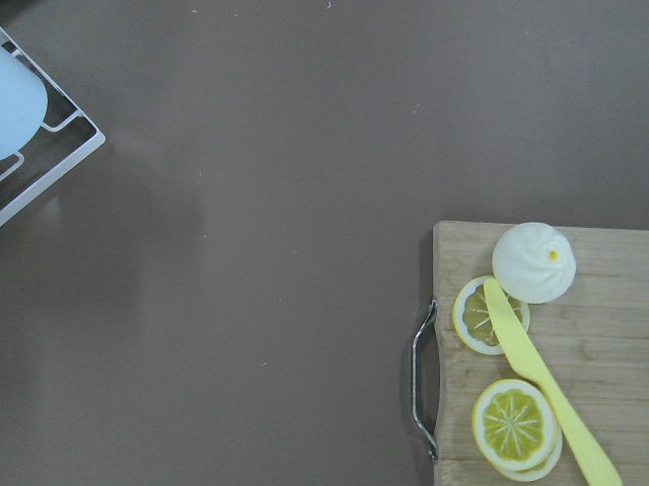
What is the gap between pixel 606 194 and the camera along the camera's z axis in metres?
0.404

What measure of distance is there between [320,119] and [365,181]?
0.220 ft

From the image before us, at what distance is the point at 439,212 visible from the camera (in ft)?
1.280

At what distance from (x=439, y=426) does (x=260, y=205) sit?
21.7cm

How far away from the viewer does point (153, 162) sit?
385 millimetres

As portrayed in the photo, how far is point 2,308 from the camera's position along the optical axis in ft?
1.149

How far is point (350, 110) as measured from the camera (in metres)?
0.408

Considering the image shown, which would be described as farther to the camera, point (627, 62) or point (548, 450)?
point (627, 62)

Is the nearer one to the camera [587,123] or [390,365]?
[390,365]

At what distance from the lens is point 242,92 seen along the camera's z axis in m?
0.406

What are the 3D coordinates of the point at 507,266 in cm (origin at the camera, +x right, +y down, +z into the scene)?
(13.3, 1.5, 34.4)

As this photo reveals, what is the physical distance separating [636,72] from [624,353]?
10.33 inches

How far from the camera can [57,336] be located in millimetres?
348

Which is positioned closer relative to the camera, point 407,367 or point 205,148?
point 407,367

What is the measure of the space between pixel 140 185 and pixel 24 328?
136 mm

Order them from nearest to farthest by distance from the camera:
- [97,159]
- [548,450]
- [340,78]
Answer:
1. [548,450]
2. [97,159]
3. [340,78]

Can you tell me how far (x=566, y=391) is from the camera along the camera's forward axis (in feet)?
1.150

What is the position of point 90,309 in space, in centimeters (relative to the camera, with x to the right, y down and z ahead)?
(-17.6, 4.8, 35.4)

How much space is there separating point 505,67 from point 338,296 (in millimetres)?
260

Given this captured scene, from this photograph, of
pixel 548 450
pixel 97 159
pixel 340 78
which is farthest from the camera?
pixel 340 78

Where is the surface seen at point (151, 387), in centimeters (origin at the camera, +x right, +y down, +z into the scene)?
(-12.6, 10.3, 34.3)

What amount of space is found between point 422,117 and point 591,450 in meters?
0.288

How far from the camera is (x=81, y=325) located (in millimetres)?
351
